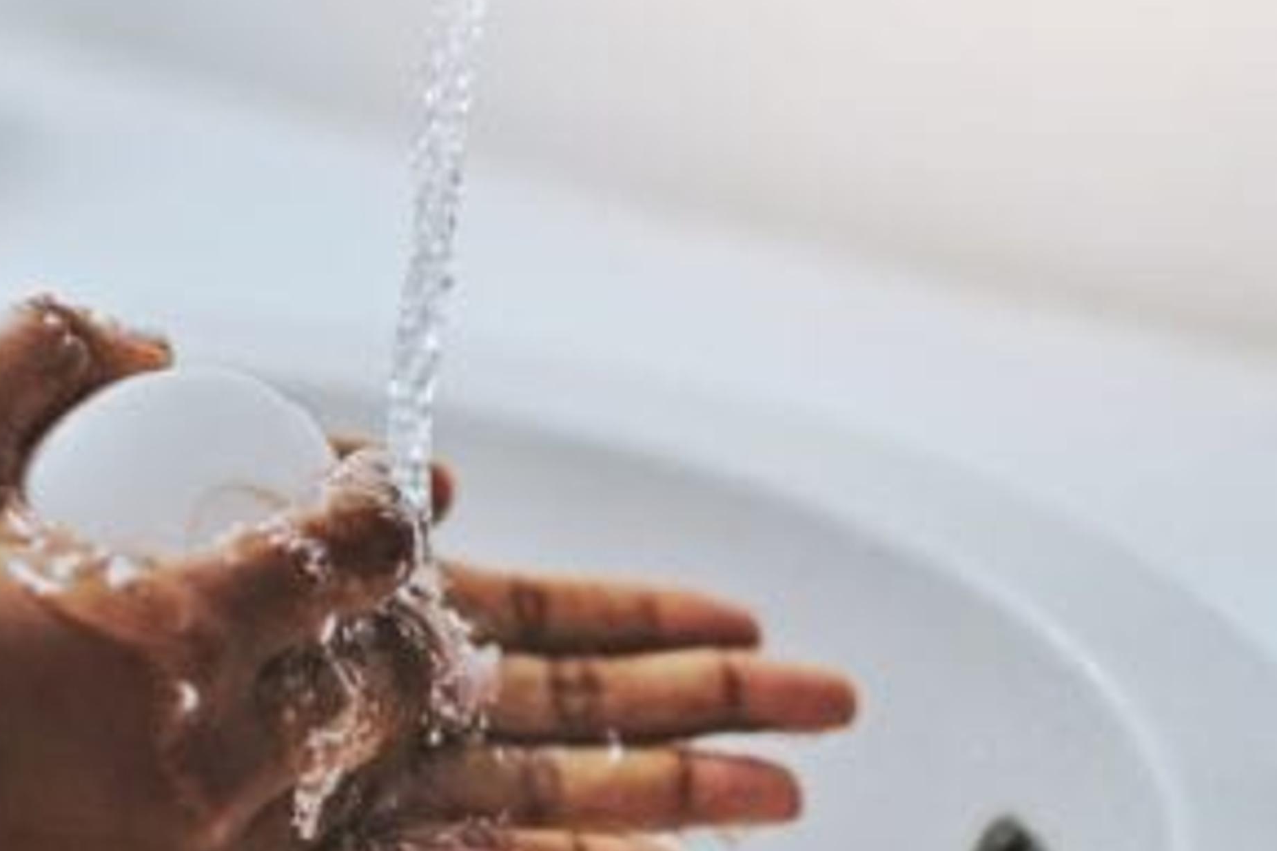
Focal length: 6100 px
Give me the range from the camera to the soap in hand at (176, 462).
A) 57 centimetres B) 191 centimetres C) 104 centimetres
C
